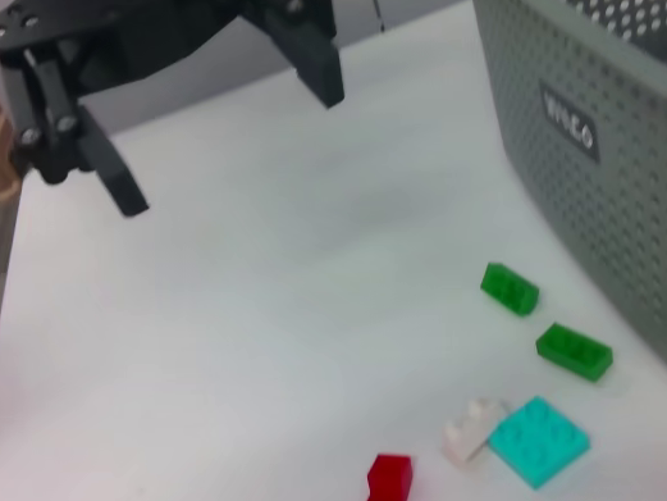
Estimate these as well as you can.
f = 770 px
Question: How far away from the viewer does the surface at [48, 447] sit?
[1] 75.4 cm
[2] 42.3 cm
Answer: [2] 42.3 cm

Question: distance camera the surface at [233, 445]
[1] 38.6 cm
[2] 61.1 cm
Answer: [1] 38.6 cm

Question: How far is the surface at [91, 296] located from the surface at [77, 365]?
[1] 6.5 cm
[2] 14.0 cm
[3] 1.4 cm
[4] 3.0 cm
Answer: [1] 6.5 cm

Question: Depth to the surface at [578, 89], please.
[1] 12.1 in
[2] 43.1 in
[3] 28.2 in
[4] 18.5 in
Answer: [1] 12.1 in

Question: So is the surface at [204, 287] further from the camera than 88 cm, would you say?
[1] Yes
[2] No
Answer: [2] No

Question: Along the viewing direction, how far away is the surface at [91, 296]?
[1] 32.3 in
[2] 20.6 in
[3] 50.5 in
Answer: [2] 20.6 in

